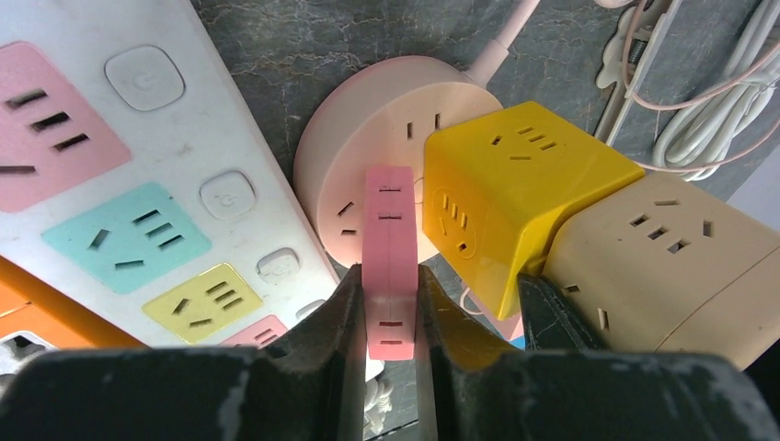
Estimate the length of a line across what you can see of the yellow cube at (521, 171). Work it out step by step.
Real span ≈ 7.3 cm
Edge pixels: (444, 257), (567, 122)
Span in pixels = √((567 − 444)² + (257 − 122)²) = 183 px
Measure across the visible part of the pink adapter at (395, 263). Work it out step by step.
Real span ≈ 1.7 cm
Edge pixels: (362, 263), (417, 263)
Span in pixels = 417 − 362 = 55 px
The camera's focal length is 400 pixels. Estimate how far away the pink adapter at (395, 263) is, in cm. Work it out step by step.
Distance = focal length × real span ÷ span in pixels = 400 × 1.7 ÷ 55 = 12.4 cm
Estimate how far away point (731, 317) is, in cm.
9.9
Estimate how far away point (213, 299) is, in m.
0.154
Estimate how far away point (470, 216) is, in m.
0.145
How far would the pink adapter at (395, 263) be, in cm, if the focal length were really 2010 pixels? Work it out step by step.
Distance = focal length × real span ÷ span in pixels = 2010 × 1.7 ÷ 55 = 62.1 cm
